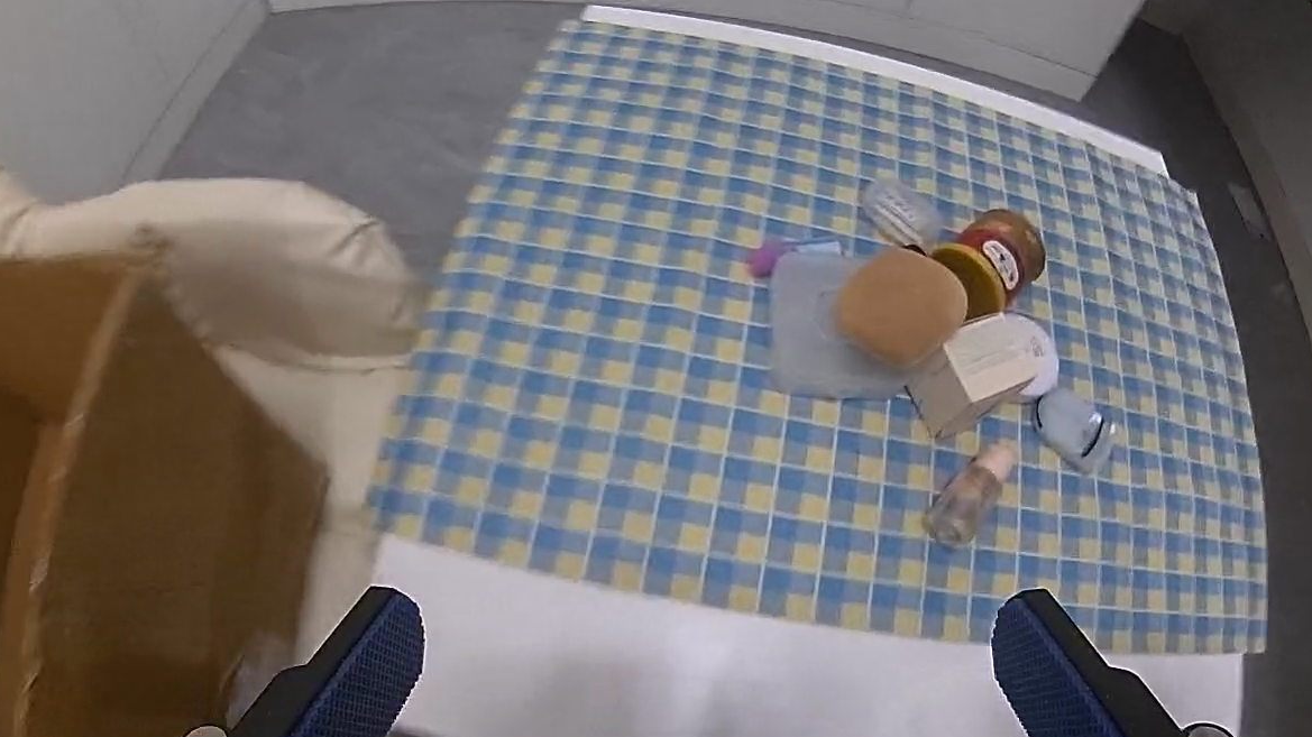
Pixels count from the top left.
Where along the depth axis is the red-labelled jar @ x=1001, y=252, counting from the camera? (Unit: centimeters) 39.2
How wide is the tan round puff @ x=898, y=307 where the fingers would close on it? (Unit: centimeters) 6.4
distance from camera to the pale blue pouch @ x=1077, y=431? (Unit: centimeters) 40.6
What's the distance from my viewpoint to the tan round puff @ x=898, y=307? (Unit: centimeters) 36.0
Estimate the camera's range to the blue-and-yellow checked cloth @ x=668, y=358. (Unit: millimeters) 396
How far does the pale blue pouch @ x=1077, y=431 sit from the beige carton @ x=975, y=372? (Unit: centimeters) 11.4
